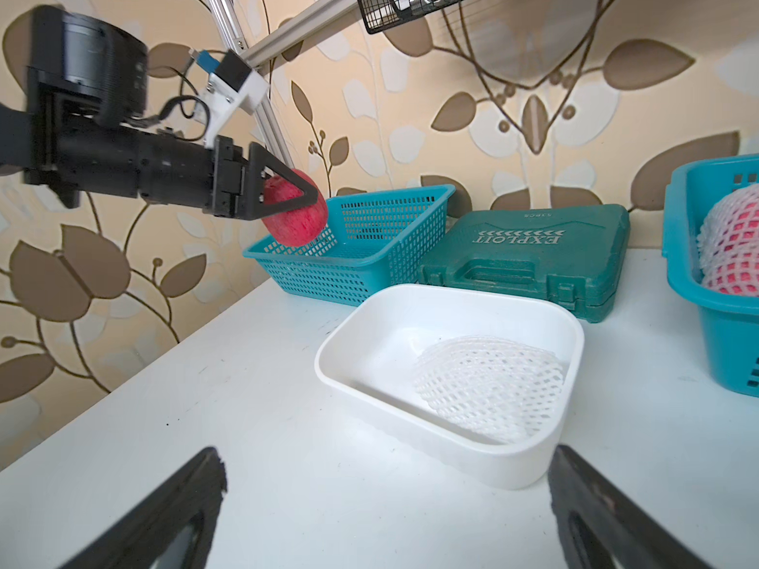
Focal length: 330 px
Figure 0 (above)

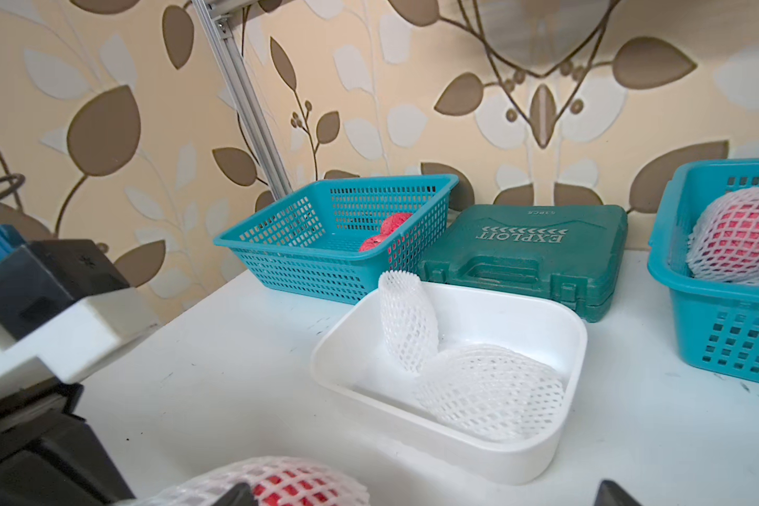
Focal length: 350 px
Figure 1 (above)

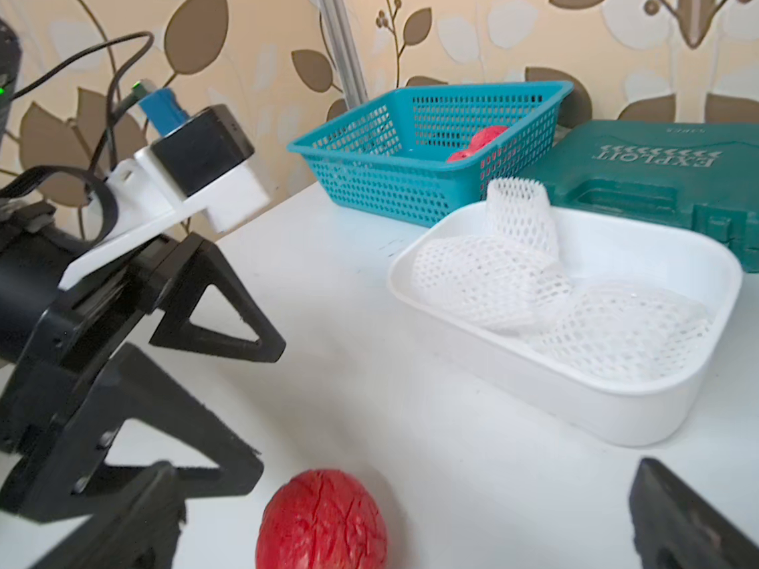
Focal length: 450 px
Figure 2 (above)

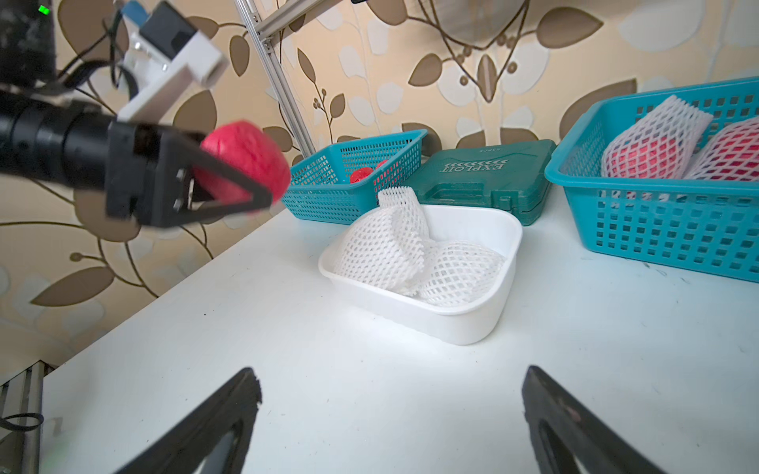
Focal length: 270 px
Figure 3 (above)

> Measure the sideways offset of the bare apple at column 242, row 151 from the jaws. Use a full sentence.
In the left-right direction, the bare apple at column 242, row 151 is displaced from the claw by 13.1 centimeters to the left.
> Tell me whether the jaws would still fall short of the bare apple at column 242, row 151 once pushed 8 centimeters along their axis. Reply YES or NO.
YES.
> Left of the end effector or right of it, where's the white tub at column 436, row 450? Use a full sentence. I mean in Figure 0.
Relative to the end effector, the white tub at column 436, row 450 falls on the right.
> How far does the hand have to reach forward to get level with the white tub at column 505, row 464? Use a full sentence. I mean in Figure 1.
The white tub at column 505, row 464 lies ahead of the gripper tips, along the gripper axis, by 12.1 centimeters.
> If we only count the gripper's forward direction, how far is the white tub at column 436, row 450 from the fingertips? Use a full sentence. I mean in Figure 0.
For the fingertips to be even with the white tub at column 436, row 450, the arm must advance 12.0 centimeters.
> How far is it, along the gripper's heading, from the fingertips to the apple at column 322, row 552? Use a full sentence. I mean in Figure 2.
Along where the gripper points, the separation between its tips and the apple at column 322, row 552 is 6.8 centimeters.
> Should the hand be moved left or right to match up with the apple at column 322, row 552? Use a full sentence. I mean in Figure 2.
For alignment with the apple at column 322, row 552, the direction of travel is left.
